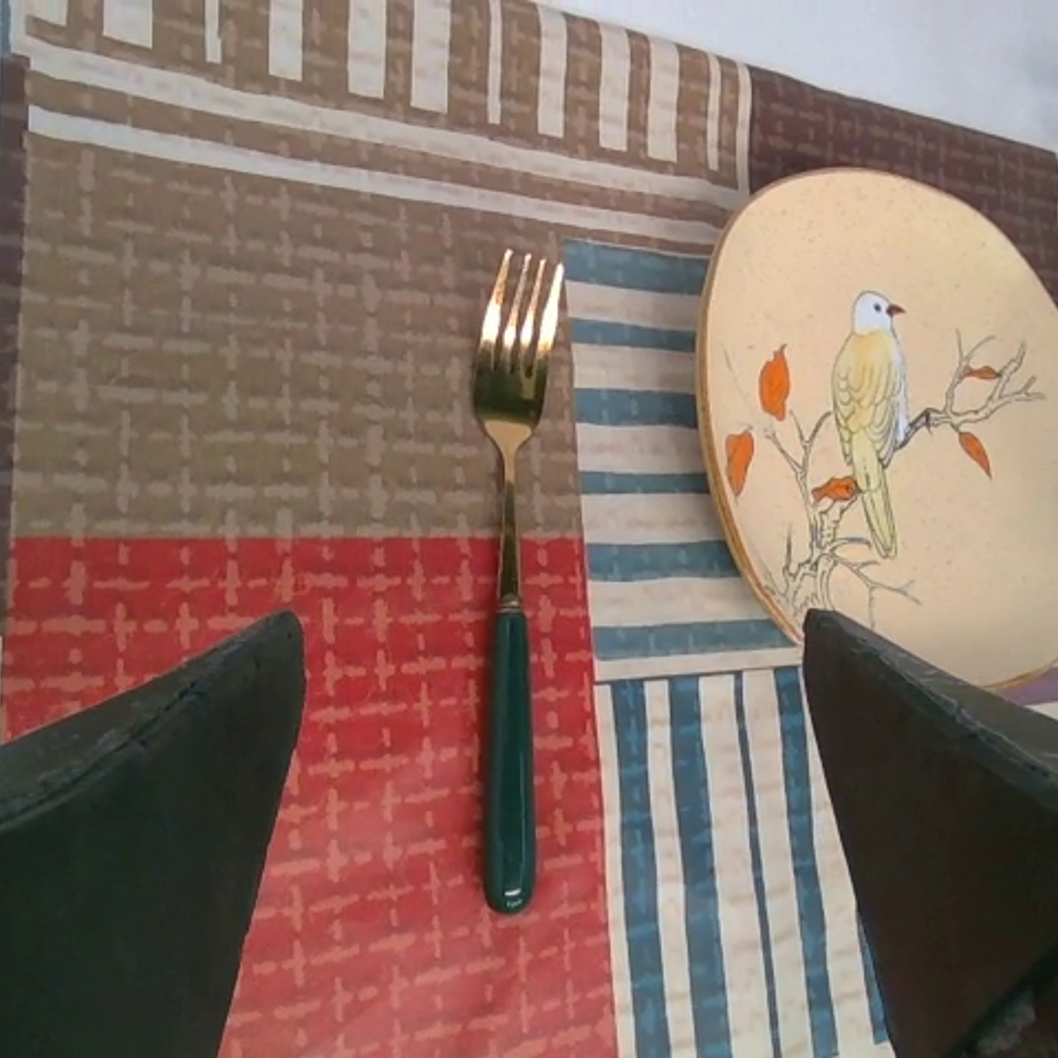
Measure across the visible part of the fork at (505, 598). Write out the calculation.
Actual size ~ 19.6 cm
Edges: (492, 906), (521, 263)
Size in the image = sqrt((521 - 492)**2 + (906 - 263)**2) = 644 px
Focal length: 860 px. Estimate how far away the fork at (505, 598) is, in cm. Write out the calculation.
Depth = focal length * actual size / size in the image = 860 * 19.6 / 644 = 26.2 cm
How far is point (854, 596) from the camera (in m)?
0.302
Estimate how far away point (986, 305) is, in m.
0.352
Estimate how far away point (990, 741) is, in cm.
8.9
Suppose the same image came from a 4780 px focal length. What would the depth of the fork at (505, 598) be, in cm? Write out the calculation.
Depth = focal length * actual size / size in the image = 4780 * 19.6 / 644 = 145.5 cm
